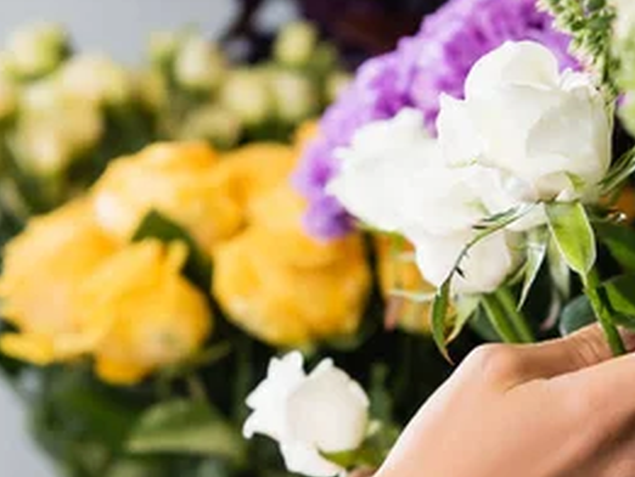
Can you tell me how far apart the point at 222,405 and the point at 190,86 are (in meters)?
0.24

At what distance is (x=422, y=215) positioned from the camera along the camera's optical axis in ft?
1.55

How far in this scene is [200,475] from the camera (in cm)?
85

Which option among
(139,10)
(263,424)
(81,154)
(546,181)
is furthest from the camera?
(139,10)

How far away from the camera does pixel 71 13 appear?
1196 mm

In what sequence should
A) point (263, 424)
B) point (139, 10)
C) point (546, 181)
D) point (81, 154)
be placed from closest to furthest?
1. point (546, 181)
2. point (263, 424)
3. point (81, 154)
4. point (139, 10)

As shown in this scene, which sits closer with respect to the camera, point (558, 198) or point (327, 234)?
point (558, 198)

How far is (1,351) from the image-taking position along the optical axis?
993 millimetres

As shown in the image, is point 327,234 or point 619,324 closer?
point 619,324

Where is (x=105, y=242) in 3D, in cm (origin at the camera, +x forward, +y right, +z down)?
(84, -11, 0)

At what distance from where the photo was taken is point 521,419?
452mm

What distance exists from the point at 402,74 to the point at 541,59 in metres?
0.18

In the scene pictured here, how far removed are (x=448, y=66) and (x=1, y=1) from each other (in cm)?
71

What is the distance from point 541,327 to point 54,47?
53 centimetres

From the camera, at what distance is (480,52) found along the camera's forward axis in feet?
1.90

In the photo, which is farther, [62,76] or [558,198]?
[62,76]

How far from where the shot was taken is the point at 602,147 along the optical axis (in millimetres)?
433

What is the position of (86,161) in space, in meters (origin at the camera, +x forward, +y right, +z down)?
(0.99, -0.14, -0.05)

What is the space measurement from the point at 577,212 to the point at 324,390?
14 centimetres

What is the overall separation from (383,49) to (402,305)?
8.1 inches

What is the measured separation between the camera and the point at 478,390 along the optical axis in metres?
0.46

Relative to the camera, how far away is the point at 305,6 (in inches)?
36.7

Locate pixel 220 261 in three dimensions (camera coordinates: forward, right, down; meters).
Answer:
(0.77, -0.05, 0.01)
